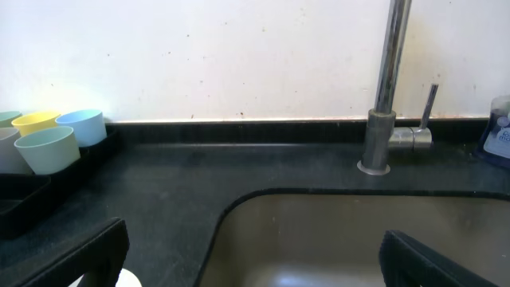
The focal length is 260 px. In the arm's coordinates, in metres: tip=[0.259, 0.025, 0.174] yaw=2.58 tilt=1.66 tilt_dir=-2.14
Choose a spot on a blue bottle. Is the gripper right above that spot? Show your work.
Blue bottle: pixel (497, 131)
Going straight down, the gripper lands: below the picture
Offset right in the picture ≈ 0.318 m
Offset up in the picture ≈ 0.283 m
Picture right, in the arm's axes = (cos(yaw), sin(yaw)) = (cos(2.58), sin(2.58)) = (-0.846, 0.533)
Picture up, in the arm's axes = (-sin(yaw), cos(yaw)) = (-0.533, -0.846)
Move = offset right × picture right + offset up × picture up = 0.318 × (-0.846, 0.533) + 0.283 × (-0.533, -0.846) = (-0.420, -0.070) m
New position = tip + move = (0.259, 0.025) + (-0.420, -0.070) = (-0.161, -0.045) m
Distance to move = √((-0.420)² + (-0.070)²) = 0.426 m
Lined up (within 0.02 m)? 0.426 ≥ 0.02, so no
